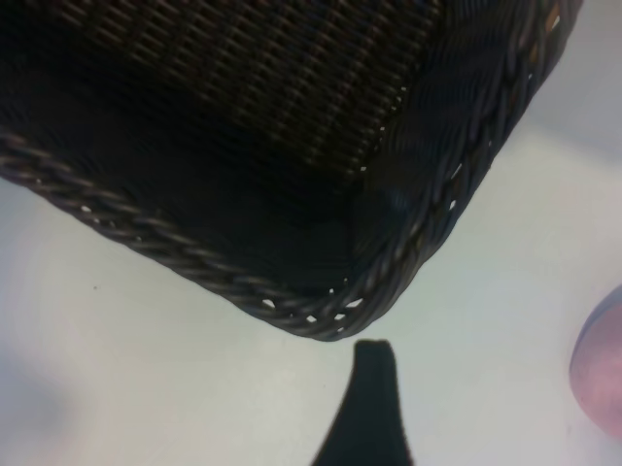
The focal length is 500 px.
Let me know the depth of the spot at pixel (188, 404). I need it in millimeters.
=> 274 millimeters
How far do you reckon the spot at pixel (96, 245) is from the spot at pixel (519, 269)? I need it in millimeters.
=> 216 millimeters
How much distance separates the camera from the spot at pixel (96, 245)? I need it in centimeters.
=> 26.4 centimeters
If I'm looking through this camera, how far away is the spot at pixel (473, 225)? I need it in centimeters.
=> 24.6 centimeters
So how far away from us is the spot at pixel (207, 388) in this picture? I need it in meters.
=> 0.272 meters
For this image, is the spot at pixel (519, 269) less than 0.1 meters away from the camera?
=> Nope
